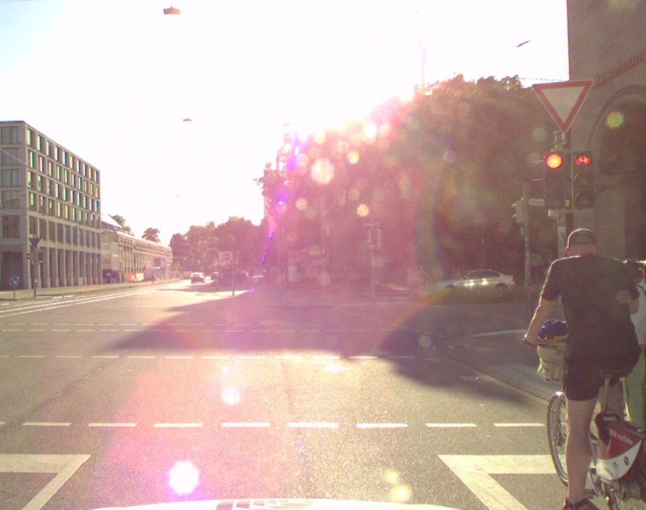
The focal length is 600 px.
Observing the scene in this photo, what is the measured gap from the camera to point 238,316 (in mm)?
21224

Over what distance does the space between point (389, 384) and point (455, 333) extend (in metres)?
7.11

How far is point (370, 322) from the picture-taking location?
18550 millimetres

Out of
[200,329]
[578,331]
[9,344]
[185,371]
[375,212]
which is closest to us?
[578,331]

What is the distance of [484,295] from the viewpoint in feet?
83.5

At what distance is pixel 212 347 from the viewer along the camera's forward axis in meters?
12.6

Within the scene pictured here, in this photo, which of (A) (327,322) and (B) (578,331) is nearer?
(B) (578,331)

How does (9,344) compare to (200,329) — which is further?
(200,329)

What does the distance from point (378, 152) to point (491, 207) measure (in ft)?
29.6

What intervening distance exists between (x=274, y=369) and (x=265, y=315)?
11.3 meters

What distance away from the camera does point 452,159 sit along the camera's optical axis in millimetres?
43892

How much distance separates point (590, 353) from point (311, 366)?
6727 mm

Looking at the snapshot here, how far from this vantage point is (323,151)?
4655 centimetres

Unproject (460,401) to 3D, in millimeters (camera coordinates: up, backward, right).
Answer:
(-1760, -7519, 1605)

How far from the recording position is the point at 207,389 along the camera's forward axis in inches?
314

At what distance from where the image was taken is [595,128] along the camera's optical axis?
14202 millimetres

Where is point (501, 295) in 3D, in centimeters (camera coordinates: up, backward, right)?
(-165, -2565, 711)

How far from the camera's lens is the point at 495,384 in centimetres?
876

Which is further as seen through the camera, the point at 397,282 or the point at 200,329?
the point at 397,282

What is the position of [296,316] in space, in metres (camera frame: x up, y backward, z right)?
(-2.10, -20.50, -1.03)

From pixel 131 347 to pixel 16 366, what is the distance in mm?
2954

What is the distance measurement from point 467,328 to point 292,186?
118ft

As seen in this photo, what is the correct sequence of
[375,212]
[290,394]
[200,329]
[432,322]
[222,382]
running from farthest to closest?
[375,212], [432,322], [200,329], [222,382], [290,394]
